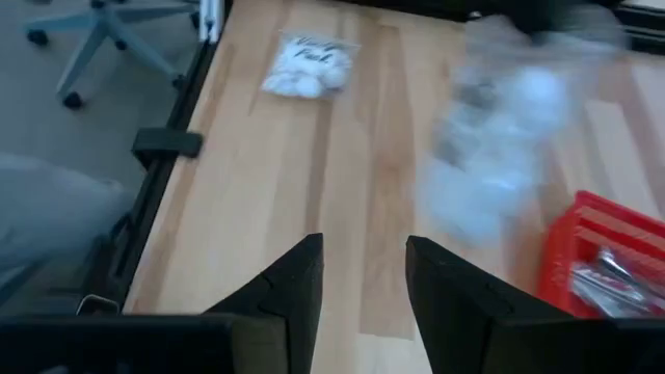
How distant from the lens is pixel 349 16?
437 mm

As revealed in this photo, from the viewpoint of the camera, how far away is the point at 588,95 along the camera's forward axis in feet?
1.38

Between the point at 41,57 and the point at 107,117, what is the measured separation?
0.42 metres

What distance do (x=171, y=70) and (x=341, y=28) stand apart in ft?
3.78

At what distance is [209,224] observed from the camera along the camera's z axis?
0.967ft

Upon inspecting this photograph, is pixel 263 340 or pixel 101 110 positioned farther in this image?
pixel 101 110

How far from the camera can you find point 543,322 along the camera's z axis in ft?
0.15

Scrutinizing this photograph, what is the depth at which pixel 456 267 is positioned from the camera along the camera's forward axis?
0.260ft

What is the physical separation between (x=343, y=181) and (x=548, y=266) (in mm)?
197

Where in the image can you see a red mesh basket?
(606, 259)

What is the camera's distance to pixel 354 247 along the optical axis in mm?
300

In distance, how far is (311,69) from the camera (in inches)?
13.82

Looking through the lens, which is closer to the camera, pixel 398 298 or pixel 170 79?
pixel 398 298

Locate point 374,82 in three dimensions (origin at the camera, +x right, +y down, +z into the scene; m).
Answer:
(0.048, -0.124, 0.390)

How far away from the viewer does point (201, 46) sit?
38.4 centimetres

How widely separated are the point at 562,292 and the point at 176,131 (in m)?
0.36

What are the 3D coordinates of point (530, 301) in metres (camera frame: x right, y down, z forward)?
(0.037, 0.021, 0.063)
